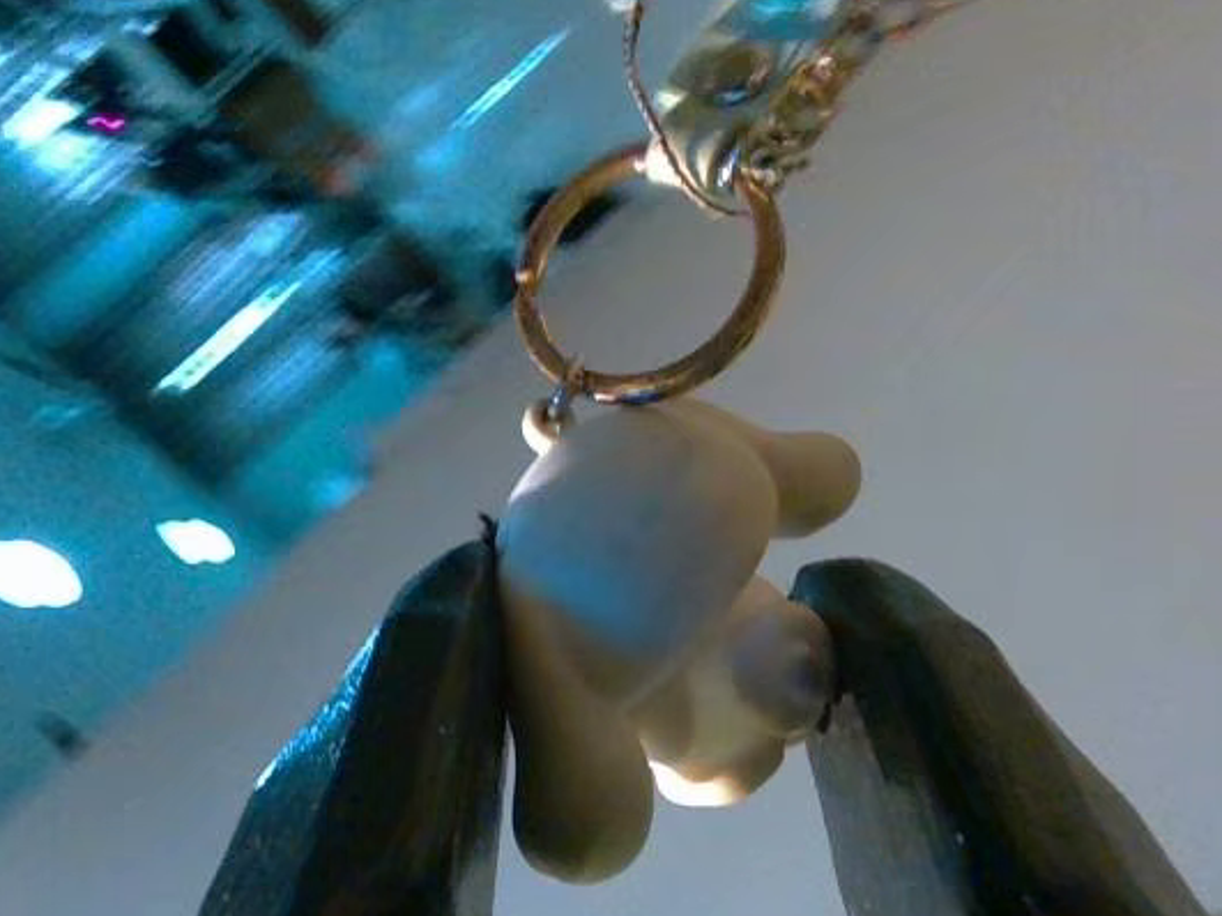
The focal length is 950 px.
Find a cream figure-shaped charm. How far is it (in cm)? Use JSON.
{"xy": [659, 659], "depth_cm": 8.7}
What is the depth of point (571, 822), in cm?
8.4
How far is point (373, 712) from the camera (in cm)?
7.0
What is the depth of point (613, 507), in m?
0.092
